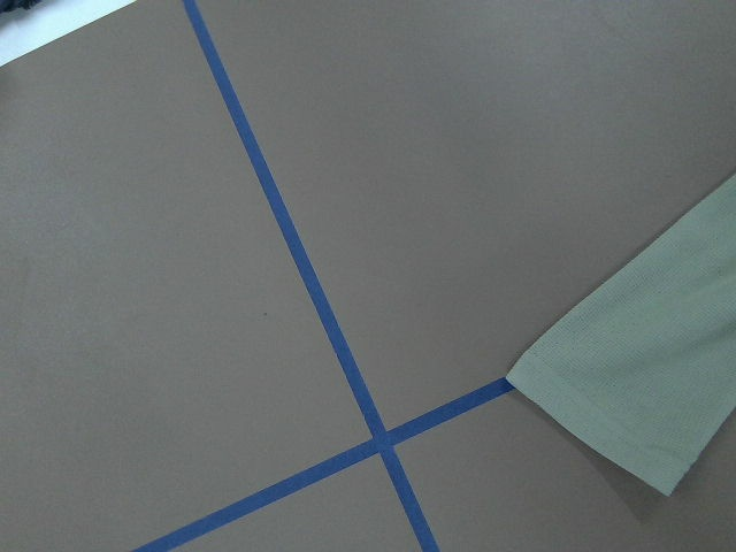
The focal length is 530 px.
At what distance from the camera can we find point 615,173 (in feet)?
1.23

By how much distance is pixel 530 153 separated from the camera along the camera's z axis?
15.05 inches

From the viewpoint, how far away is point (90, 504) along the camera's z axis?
361 millimetres

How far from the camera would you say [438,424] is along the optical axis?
352 mm

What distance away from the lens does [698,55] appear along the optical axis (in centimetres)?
38.6

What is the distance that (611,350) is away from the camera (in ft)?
1.15

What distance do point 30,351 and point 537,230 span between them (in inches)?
14.63

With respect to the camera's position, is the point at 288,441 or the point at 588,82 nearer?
the point at 288,441

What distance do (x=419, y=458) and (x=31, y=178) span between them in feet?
1.17

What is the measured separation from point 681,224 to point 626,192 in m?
0.04

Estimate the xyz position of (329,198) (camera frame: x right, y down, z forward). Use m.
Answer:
(-0.028, -0.059, 0.388)

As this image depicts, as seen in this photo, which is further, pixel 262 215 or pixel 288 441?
pixel 262 215

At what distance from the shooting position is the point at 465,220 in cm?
37.7

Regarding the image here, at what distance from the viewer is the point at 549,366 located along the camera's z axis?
34.9 cm

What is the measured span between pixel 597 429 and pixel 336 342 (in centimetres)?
17.8

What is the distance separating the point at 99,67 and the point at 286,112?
160 mm

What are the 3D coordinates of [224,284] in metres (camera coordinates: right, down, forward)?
(-0.103, 0.004, 0.382)

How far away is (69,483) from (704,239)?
0.46 m

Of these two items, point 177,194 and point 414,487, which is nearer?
point 414,487

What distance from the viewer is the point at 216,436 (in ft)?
1.19

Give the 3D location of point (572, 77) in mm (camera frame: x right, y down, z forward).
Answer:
(149, -147, 391)
